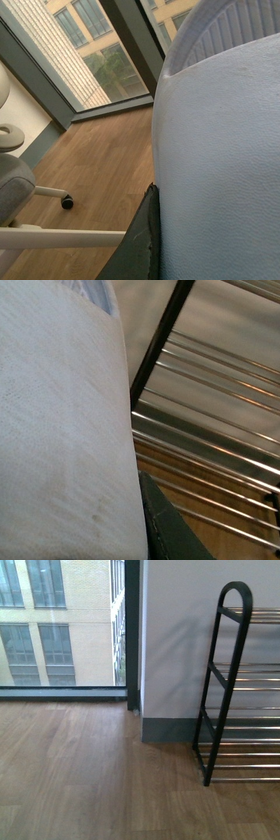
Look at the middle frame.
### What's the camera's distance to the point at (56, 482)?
Roughly 2.4 in.

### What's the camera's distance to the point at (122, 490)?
Roughly 2.8 in.

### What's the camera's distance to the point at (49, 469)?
Roughly 2.3 in.

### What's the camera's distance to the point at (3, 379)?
Roughly 2.3 in.

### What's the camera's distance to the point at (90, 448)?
Roughly 2.6 in.

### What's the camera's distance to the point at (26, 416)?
Roughly 2.3 in.

